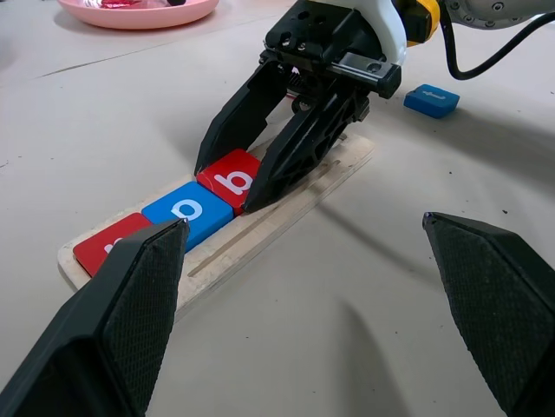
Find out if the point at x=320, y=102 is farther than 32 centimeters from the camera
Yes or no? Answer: no
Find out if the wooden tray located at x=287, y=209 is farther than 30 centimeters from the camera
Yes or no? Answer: no
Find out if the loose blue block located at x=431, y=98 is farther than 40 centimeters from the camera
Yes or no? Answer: no
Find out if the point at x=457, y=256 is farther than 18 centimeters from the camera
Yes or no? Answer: no
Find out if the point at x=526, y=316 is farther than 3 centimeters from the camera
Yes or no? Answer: yes
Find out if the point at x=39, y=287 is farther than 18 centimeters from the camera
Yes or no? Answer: no
